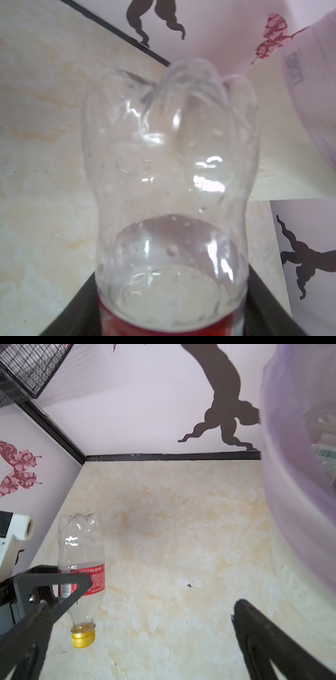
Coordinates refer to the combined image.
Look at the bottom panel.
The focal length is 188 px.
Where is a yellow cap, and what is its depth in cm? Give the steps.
Location: (83, 635)
Edges: (72, 641), (95, 636)
Span in pixels = sqrt((95 - 72)^2 + (641 - 636)^2) = 24 px
True span ≈ 2.4 cm
Depth = focal length * true span / span in pixels = 188 * 2.4 / 24 = 18.8 cm
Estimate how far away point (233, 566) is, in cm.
35.3
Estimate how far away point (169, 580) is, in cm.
39.9
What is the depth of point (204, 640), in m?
0.324
